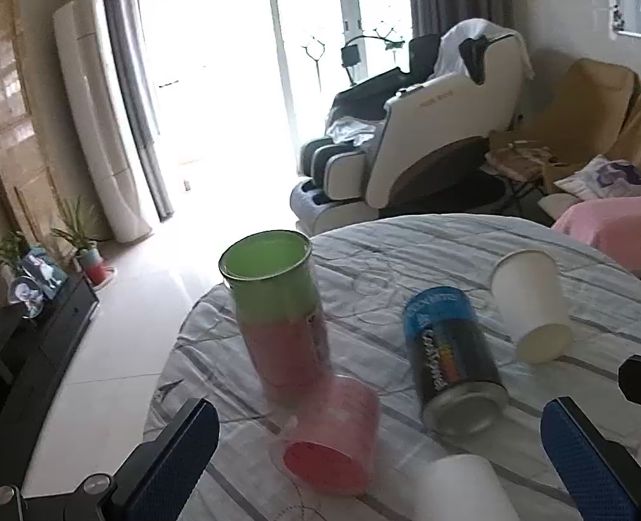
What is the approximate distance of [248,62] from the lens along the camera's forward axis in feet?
9.302

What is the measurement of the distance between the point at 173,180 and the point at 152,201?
310 mm

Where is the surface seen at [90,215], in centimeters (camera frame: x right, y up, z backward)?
(-159.1, 32.7, -234.4)

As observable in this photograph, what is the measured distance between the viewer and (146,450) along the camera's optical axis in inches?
3.13

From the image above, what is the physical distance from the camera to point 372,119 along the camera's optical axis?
6.941 ft

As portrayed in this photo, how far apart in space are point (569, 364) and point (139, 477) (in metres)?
0.334

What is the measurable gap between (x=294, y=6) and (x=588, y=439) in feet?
9.750

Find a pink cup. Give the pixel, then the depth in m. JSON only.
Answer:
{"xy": [332, 441], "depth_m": 0.212}

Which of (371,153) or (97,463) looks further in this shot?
(371,153)

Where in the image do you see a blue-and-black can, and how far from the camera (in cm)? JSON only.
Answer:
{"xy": [452, 362], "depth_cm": 24.7}

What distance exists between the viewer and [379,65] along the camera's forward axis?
2362 mm

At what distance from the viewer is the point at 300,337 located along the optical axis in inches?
10.90

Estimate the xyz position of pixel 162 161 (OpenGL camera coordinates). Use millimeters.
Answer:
(-1176, 733, -2653)

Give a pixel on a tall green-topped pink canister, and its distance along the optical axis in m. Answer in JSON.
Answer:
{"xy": [275, 321], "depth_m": 0.265}

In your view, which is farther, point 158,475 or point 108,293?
point 108,293

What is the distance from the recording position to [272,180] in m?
2.907

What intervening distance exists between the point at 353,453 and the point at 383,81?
7.289 feet

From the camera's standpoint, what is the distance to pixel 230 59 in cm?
282.3

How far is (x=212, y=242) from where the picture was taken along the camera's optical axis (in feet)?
7.373
